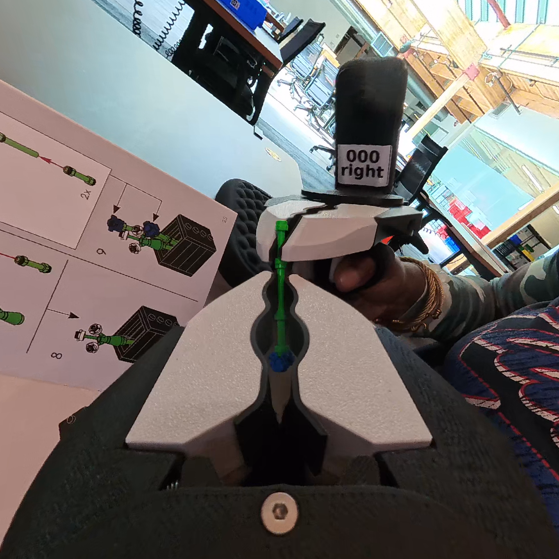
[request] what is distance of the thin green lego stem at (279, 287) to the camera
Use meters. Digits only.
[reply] 0.124
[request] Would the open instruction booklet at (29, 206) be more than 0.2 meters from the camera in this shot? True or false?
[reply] False.
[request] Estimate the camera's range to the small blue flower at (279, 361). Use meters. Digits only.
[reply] 0.139
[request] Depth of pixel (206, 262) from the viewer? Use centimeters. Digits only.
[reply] 15.6
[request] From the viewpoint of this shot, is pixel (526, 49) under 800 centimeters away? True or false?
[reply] True.
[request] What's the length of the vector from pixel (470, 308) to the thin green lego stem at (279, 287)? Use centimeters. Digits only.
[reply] 25.1
